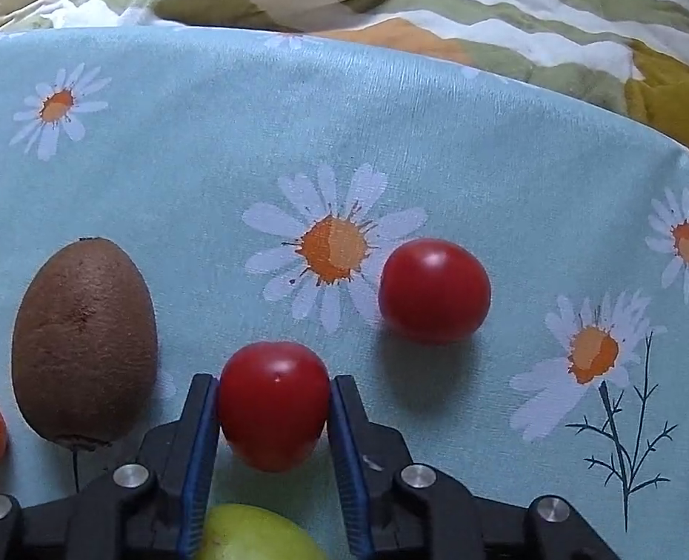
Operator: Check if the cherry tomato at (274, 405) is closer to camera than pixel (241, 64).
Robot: Yes.
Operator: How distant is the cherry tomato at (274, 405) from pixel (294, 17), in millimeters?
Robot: 408 mm.
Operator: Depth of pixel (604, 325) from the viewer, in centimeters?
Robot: 14.4 cm.
